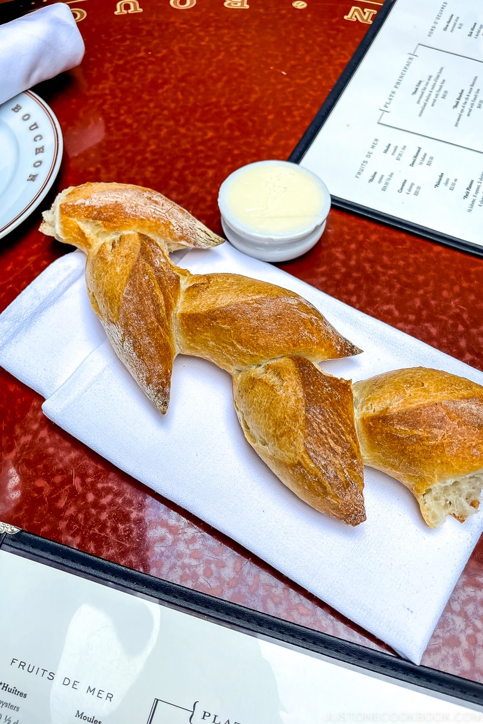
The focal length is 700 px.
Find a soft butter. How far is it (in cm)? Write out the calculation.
Position in the image: (273, 210)
Endpoints: (220, 207), (328, 211)
Span in the image = sqrt((328 - 220)**2 + (211 - 207)**2) = 108 px
True span ~ 6.5 cm
Depth = focal length * true span / span in the image = 700 * 6.5 / 108 = 42.1 cm
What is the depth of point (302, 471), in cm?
32.6
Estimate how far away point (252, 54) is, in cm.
57.2
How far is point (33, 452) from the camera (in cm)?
38.7
